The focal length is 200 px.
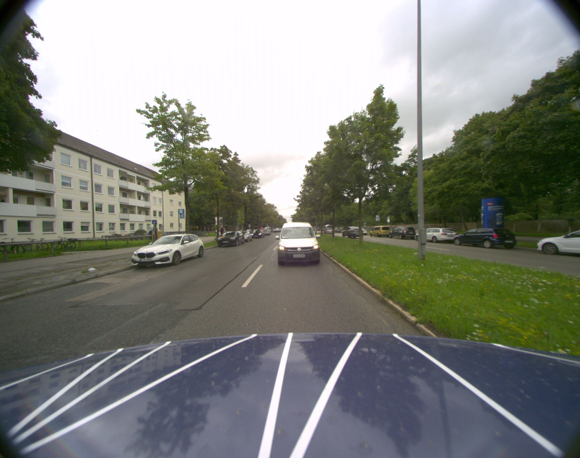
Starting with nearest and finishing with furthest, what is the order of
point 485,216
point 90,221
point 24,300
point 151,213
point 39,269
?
point 24,300, point 39,269, point 485,216, point 90,221, point 151,213

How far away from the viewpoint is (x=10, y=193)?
69.1ft

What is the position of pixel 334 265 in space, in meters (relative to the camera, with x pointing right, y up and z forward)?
(1.77, -1.39, 8.24)

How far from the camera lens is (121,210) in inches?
1442

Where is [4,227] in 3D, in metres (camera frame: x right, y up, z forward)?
(-29.23, 0.37, 20.77)

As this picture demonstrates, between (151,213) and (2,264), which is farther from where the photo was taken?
(151,213)

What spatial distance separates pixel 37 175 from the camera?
2440 cm

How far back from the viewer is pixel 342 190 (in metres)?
11.8

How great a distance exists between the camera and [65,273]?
8.33 m

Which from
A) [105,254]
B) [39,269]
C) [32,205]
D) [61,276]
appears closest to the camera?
[61,276]

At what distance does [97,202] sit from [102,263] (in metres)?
28.8

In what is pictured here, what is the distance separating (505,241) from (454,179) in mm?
12941

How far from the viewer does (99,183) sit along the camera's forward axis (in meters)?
31.1

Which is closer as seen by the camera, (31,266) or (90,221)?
(31,266)

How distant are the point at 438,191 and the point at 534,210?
41905 mm

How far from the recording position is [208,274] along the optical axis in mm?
7731

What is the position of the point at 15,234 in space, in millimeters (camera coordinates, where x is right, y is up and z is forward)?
(-28926, -282, 21370)

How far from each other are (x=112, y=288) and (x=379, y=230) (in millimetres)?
32123

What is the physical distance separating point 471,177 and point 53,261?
3704cm

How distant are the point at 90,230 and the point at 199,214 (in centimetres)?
3341

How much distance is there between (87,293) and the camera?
596 centimetres

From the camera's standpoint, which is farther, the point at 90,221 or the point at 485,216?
the point at 90,221

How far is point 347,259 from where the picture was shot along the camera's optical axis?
8113mm
